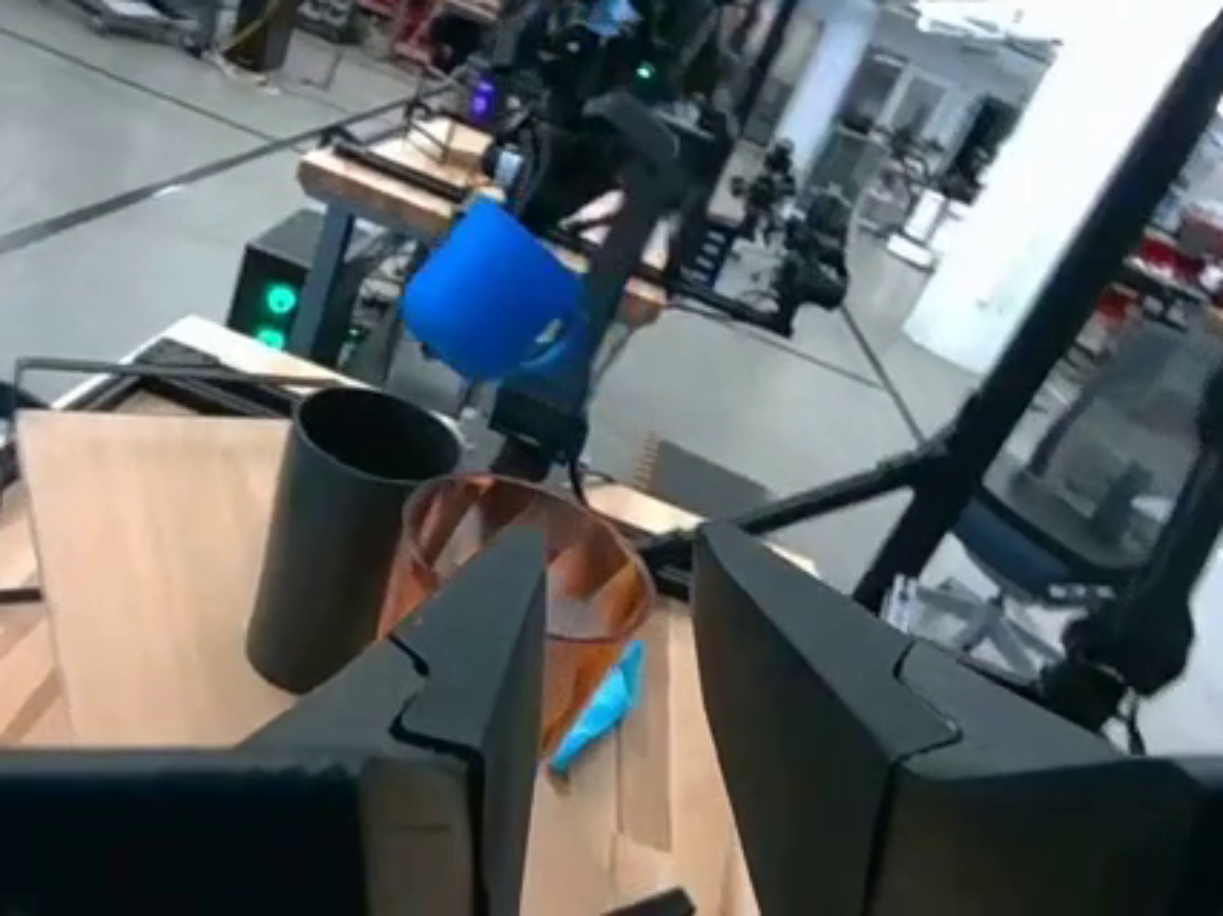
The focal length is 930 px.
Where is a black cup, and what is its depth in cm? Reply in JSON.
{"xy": [366, 443], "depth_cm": 43.8}
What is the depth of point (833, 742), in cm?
6.9
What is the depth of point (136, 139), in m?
4.366
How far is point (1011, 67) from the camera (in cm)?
498.0
